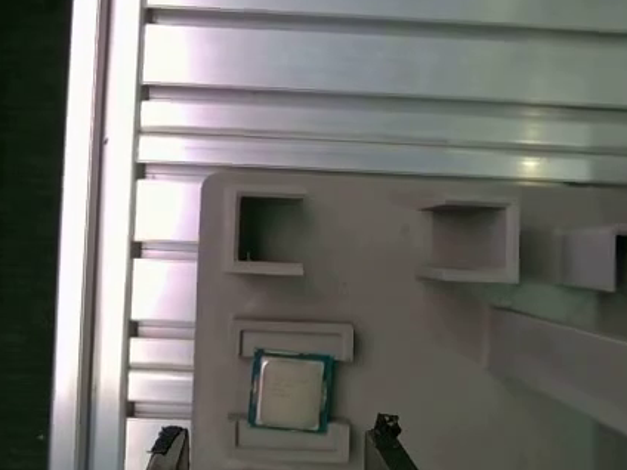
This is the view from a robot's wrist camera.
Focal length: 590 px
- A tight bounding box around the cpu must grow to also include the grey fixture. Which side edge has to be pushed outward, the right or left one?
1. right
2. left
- 1. right
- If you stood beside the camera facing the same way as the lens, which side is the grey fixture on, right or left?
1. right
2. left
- 1. right
